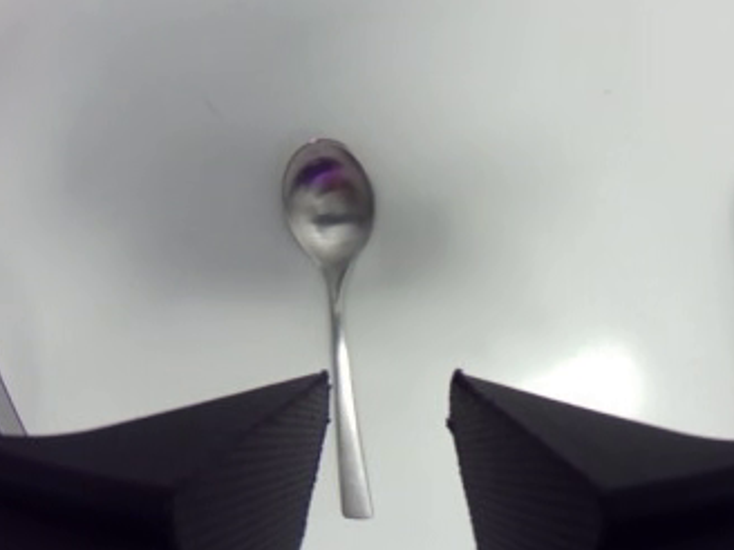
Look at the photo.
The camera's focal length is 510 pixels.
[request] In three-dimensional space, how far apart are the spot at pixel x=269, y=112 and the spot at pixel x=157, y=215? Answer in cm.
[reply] 5.4 cm
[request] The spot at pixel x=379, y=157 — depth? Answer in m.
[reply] 0.160 m
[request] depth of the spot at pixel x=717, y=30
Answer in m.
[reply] 0.144 m
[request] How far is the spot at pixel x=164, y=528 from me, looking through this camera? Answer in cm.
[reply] 3.9 cm
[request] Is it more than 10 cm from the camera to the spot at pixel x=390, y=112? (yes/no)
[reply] yes
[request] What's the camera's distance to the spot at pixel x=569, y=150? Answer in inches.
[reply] 6.1 in
